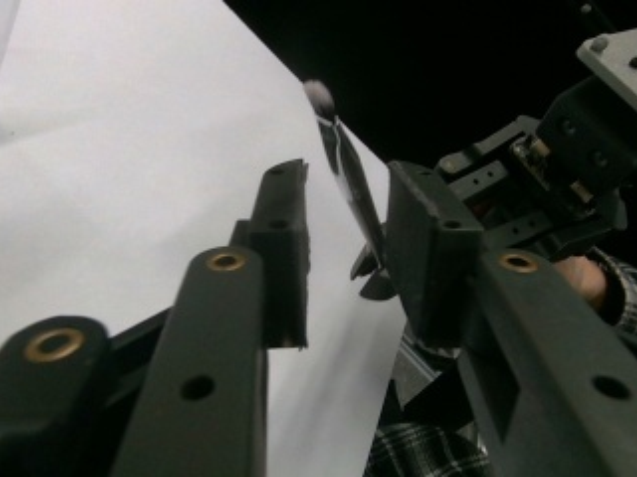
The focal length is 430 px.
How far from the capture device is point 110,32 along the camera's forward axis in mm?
350

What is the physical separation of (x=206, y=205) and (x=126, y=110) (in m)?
0.090

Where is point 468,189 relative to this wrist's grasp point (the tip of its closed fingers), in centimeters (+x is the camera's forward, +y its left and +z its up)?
(8.7, -6.2, 1.7)

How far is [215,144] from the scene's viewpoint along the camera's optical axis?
35.1 centimetres

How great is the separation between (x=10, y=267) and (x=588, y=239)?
0.851ft

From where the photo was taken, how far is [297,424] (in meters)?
0.242

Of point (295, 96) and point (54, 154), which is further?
point (295, 96)

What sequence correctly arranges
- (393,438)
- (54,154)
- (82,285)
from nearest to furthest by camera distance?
(82,285) < (54,154) < (393,438)

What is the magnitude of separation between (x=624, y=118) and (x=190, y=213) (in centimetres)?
23.8

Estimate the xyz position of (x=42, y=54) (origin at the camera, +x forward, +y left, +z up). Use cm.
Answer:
(28.7, 18.4, 12.3)

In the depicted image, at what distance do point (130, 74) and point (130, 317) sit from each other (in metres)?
0.211

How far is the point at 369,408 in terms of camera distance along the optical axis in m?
0.287

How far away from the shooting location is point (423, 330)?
91 mm

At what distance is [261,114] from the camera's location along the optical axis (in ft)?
1.414

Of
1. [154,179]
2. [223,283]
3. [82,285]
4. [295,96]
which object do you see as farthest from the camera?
[295,96]

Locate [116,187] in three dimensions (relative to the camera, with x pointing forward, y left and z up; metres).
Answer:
(0.259, 0.121, 0.030)

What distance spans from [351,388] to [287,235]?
0.751 feet

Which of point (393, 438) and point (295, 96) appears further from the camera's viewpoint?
point (295, 96)

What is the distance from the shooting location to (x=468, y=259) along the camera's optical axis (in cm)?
8.4

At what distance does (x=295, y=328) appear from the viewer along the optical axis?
88mm

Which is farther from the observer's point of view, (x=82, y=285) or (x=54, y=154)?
(x=54, y=154)

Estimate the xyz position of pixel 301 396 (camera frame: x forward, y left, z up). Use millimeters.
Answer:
(255, 10, -93)

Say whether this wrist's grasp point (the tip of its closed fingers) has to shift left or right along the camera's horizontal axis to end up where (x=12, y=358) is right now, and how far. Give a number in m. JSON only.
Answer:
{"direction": "left", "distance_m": 0.046}

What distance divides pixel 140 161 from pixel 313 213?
0.152m

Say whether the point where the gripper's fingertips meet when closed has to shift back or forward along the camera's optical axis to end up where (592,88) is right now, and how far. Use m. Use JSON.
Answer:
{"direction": "forward", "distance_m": 0.065}

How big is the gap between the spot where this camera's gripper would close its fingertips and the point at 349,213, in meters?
0.322

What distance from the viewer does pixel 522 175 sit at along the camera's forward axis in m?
0.200
